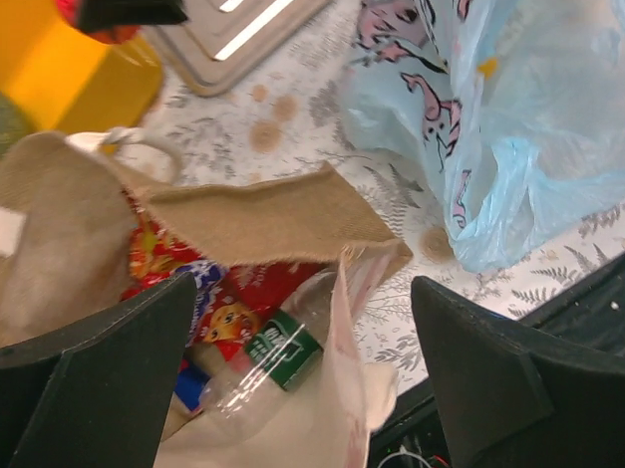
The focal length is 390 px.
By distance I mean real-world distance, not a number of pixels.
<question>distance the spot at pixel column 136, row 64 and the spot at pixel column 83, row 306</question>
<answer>26.8 cm</answer>
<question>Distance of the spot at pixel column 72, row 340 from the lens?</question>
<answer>8.1 cm</answer>
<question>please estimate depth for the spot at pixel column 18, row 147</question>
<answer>30.6 cm</answer>
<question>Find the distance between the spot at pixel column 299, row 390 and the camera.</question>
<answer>37.7 cm</answer>
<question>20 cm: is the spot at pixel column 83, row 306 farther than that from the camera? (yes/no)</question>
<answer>Yes</answer>
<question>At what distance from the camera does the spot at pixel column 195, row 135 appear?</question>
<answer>48.5 cm</answer>
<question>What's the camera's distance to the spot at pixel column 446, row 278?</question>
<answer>43.2 cm</answer>
